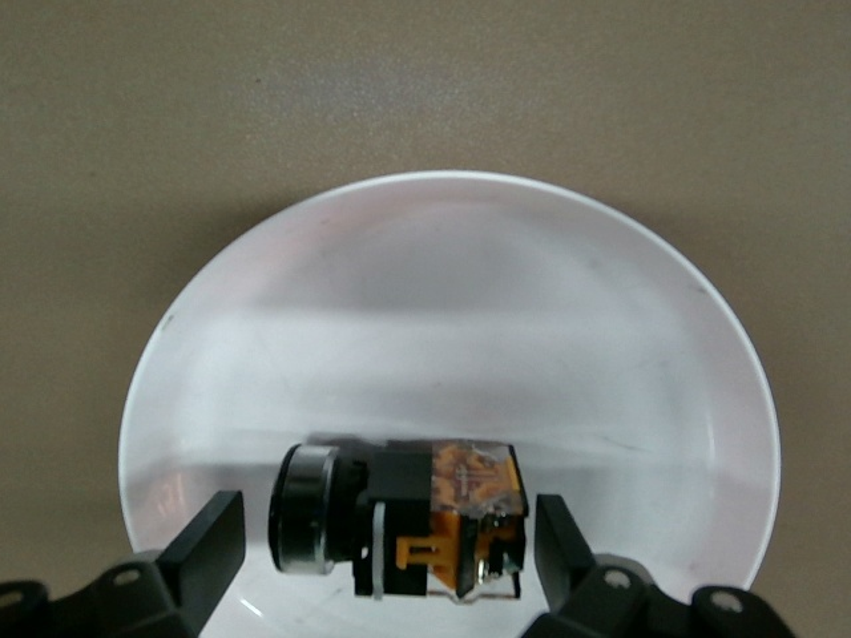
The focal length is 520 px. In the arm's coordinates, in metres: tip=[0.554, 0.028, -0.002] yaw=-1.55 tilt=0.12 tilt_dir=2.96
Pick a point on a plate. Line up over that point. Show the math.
Plate: at (444, 305)
Where the gripper would land: (395, 508)
Offset right in the picture ≈ 0.015 m
Offset up in the picture ≈ 0.066 m
Picture right, in the arm's axes = (cos(yaw), sin(yaw)) = (cos(-1.55), sin(-1.55)) = (0.021, -1.000)
Picture up, in the arm's axes = (-sin(yaw), cos(yaw)) = (1.000, 0.021)
Move = offset right × picture right + offset up × picture up = 0.015 × (0.021, -1.000) + 0.066 × (1.000, 0.021) = (0.066, -0.014) m
Goal = tip + move = (0.554, 0.028) + (0.066, -0.014) = (0.620, 0.014) m
Distance to move = √(0.066² + (-0.014)²) = 0.067 m
Lined up to begin with (within 0.02 m)? 0.067 ≥ 0.02, so no
